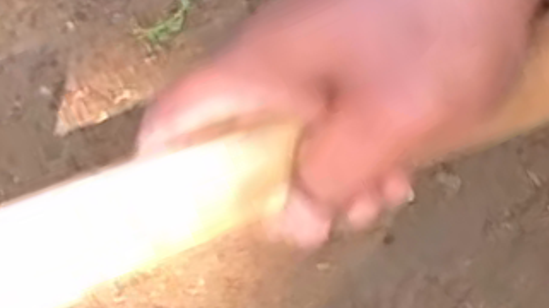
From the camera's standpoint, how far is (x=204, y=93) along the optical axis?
0.335 metres

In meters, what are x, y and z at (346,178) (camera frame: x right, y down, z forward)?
(0.021, 0.007, 0.315)

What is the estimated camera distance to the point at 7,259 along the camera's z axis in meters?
0.328

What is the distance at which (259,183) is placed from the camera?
13.54 inches

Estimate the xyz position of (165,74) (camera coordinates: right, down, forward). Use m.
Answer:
(-0.057, -0.041, 0.543)

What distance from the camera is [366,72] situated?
0.988 feet

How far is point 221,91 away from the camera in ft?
1.089

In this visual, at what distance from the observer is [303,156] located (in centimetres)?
32.8

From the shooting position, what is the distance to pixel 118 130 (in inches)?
20.34

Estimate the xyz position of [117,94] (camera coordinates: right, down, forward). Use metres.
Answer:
(-0.080, -0.030, 0.531)

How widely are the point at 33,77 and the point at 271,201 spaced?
22.6cm

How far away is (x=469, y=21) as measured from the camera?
0.999ft

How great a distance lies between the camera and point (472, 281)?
0.491m
